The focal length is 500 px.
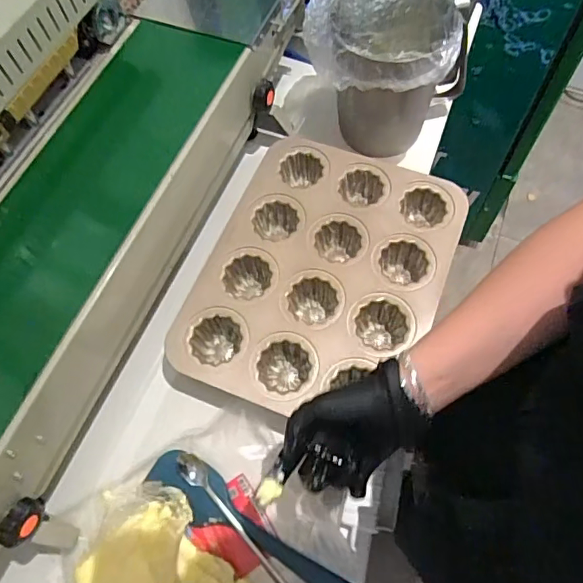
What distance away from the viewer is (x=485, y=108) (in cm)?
95.5

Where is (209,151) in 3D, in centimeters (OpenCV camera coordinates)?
(-11.0, -19.1, 67.3)

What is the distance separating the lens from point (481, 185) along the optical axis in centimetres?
115.0

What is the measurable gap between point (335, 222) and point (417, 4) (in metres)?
0.257

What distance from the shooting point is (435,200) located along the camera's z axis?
23.15 inches

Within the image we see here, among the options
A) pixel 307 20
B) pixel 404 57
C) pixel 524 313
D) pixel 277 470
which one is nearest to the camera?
pixel 524 313

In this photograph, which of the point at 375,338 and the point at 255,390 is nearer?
the point at 255,390

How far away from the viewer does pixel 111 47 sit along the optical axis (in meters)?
0.573

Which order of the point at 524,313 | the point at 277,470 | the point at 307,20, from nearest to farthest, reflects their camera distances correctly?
1. the point at 524,313
2. the point at 277,470
3. the point at 307,20

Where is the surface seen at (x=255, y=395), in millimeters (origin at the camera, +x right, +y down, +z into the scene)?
(-35, 102, 497)

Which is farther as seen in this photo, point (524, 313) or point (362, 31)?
point (362, 31)

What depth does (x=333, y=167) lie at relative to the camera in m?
0.600

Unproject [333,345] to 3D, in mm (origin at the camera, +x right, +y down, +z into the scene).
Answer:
(43, 55, 512)

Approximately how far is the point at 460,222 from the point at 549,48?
1.576ft

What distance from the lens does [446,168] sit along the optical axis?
3.690 feet

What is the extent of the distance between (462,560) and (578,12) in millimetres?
803

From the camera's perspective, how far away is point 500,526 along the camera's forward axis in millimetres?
353

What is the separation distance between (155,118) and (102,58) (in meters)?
0.086

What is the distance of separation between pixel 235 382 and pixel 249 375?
1.5 centimetres

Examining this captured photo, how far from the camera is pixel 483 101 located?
36.99 inches

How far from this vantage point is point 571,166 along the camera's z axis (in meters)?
1.543

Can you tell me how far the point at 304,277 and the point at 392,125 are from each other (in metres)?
0.244

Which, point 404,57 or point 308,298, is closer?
point 404,57
